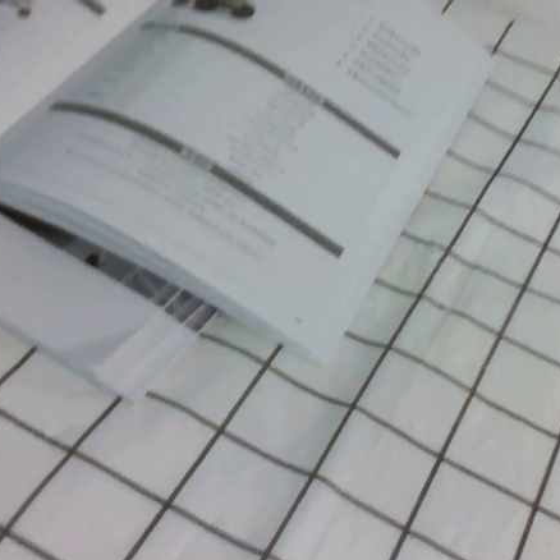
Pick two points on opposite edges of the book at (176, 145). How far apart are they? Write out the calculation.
Physical size ≈ 20.9 cm
Endpoints: (60, 80), (384, 261)
Size in pixels = √((384 − 60)² + (261 − 80)²) = 371 px
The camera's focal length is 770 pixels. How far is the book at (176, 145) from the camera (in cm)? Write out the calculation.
Depth = focal length × physical size ÷ size in pixels = 770 × 20.9 ÷ 371 = 43.4 cm
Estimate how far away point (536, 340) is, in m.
0.42
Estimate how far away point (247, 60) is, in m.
0.46
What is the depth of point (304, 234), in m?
0.42
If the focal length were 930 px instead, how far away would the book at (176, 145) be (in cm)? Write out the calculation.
Depth = focal length × physical size ÷ size in pixels = 930 × 20.9 ÷ 371 = 52.4 cm
